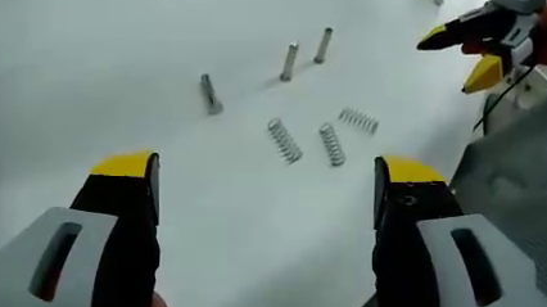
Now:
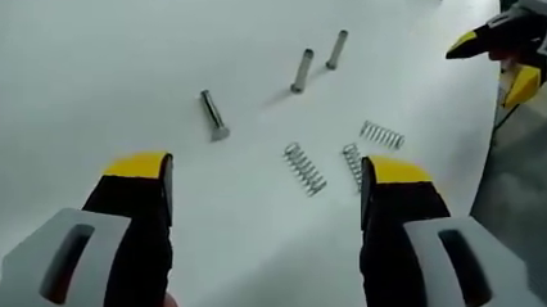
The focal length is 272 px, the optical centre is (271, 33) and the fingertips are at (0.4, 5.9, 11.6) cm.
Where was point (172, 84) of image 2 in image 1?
[175, 71]
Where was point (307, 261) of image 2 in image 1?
[285, 220]
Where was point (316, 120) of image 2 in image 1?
[300, 104]
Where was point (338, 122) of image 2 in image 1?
[319, 107]
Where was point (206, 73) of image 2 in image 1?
[206, 62]
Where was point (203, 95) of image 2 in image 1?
[203, 78]
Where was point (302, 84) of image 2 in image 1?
[289, 73]
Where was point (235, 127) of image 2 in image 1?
[228, 104]
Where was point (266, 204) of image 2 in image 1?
[249, 168]
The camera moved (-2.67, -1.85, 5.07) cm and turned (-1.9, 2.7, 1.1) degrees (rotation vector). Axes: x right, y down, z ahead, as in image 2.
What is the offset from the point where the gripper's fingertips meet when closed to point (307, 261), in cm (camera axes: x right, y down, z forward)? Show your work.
Same point in image 1: (285, 220)
Lens distortion: too large to triangulate
Depth by eye: about 15.7 cm
Right of the camera: about 2.8 cm
Down from the camera: about 18.0 cm
From the fingertips = (right, down, depth) - fingertips = (2.8, 18.0, 15.7) - (0.4, 5.9, 11.6) = (2.4, 12.1, 4.1) cm
Between the fingers? no
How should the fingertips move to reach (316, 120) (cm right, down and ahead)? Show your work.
Same point in image 1: (300, 104)
Lens distortion: small
With the camera's turn undone = (300, 104) rotated by (1.9, -2.7, -1.1) degrees = (288, 94)
Disparity in x = 288 - 316 = -28 px
Pixels from centre = 288 - 271 = 17 px
Depth = (focal length * move right - pixels from centre * move ahead) / disparity = (272 * (-2.67) - 17 * 5.07) / (-28) = (-726.24 - 86.19) / (-28) = -812.43 / (-28) = 29.0 cm
Right of the camera: about 5.0 cm
Down from the camera: about 9.7 cm
From the fingertips = (right, down, depth) - fingertips = (5.0, 9.7, 29.0) - (0.4, 5.9, 11.6) = (4.6, 3.8, 17.4) cm
Between the fingers? no
